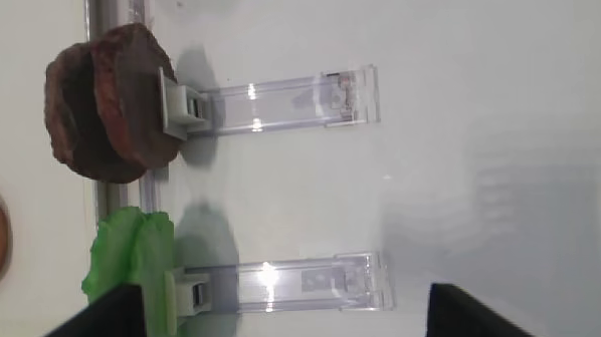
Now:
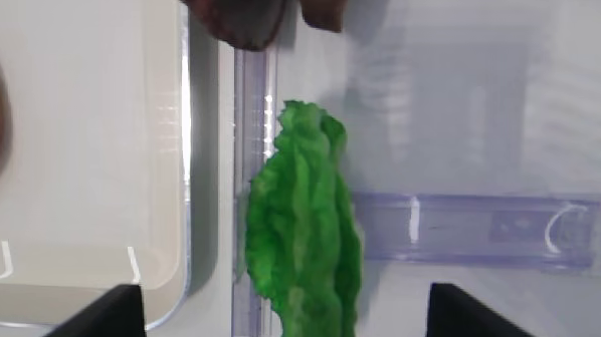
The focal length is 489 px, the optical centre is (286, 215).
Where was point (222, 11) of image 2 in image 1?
[82, 166]
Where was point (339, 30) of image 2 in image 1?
[153, 168]
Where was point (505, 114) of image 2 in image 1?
[296, 207]
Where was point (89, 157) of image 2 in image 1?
[54, 259]
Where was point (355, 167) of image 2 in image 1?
[211, 250]
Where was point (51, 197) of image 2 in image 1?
[32, 286]
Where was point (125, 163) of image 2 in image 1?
[74, 260]
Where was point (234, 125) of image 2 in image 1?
hidden
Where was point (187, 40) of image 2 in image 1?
[99, 183]
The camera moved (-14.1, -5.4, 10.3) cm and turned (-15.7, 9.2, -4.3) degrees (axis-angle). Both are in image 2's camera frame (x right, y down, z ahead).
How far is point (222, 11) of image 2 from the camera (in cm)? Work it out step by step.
In image 1: (82, 166)
Lens distortion: small
Corrected for the turn = (82, 166) rotated by (15.7, -9.2, 4.3) degrees = (-28, -10)
Disparity in x = -28 - 222 = -250 px
Pixels from centre = -28 - 286 = -314 px
Depth = (focal length · move right - pixels from centre · move ahead) / disparity = (489 · (-14.1) - (-314) · 10.3) / (-250) = (-6894.9 - (-3234.2)) / (-250) = -3660.7 / (-250) = 14.6 cm
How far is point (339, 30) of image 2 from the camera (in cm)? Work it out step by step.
In image 1: (153, 168)
Lens distortion: small
Corrected for the turn = (153, 168) rotated by (15.7, -9.2, 4.3) degrees = (60, 3)
Disparity in x = 60 - 339 = -279 px
Pixels from centre = 60 - 286 = -226 px
Depth = (focal length · move right - pixels from centre · move ahead) / disparity = (489 · (-14.1) - (-226) · 10.3) / (-279) = (-6894.9 - (-2327.8)) / (-279) = -4567.1 / (-279) = 16.4 cm
